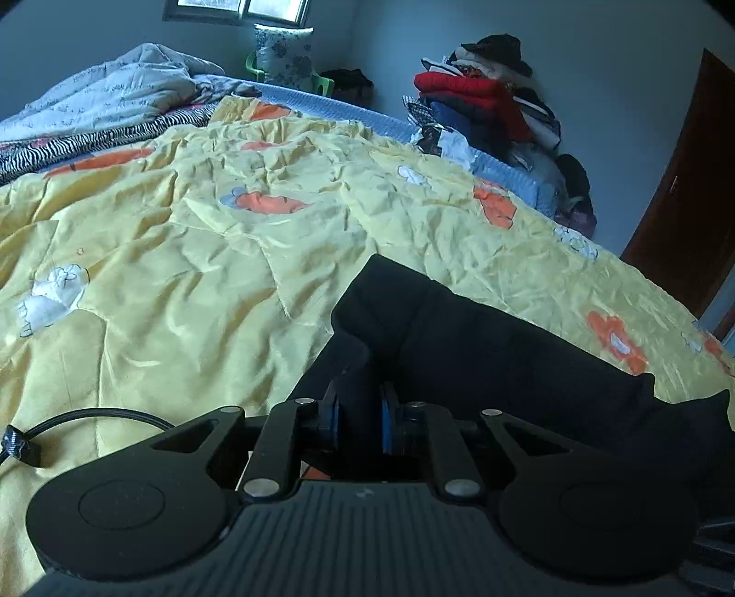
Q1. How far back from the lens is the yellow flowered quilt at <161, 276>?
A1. Roughly 210 mm

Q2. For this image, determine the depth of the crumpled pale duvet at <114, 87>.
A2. Roughly 493 mm

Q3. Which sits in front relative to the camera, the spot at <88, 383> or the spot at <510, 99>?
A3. The spot at <88, 383>

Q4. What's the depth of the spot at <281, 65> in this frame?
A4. Roughly 1469 mm

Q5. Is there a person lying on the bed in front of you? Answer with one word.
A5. No

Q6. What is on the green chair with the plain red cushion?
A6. The cushion on the green chair isn't plain red; it's pale with a dark floral pattern.

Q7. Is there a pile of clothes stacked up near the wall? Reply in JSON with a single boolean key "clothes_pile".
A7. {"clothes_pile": true}

